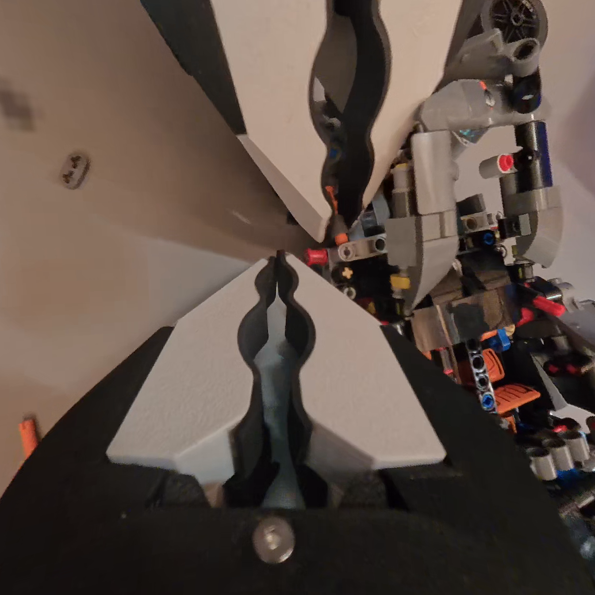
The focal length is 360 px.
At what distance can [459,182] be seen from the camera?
7.76 inches

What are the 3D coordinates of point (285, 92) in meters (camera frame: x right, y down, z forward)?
(-0.003, -0.053, 0.091)

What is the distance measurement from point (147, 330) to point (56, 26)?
0.137 m

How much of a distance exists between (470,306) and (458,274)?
0.013m

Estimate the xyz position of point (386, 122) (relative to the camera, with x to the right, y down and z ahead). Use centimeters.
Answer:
(2.7, -5.3, 10.9)

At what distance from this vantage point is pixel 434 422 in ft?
0.237

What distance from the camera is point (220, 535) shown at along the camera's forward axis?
5.0cm

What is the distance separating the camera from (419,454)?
6.6cm

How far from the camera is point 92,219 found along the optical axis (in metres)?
0.150

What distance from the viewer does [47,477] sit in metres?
0.058

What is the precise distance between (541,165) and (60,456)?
16.6 centimetres

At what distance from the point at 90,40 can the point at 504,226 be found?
0.193 metres

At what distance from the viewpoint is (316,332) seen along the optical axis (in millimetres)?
93

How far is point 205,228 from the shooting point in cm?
16.2

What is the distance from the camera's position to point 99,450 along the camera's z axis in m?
0.063

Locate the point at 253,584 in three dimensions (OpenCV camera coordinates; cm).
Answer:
(-0.6, 3.6, 4.5)

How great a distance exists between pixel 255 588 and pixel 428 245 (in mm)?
99

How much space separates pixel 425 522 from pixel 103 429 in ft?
0.189
